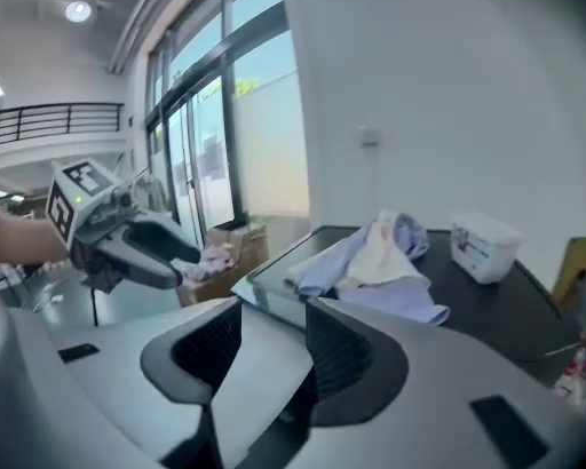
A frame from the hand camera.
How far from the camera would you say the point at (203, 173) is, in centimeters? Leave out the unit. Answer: 204.0
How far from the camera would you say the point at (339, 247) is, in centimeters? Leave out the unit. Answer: 42.5
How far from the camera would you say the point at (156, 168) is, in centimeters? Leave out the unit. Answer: 262.6
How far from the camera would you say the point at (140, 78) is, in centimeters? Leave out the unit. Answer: 196.5
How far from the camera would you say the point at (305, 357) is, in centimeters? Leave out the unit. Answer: 23.1
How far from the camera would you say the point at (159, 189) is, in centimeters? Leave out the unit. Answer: 239.8
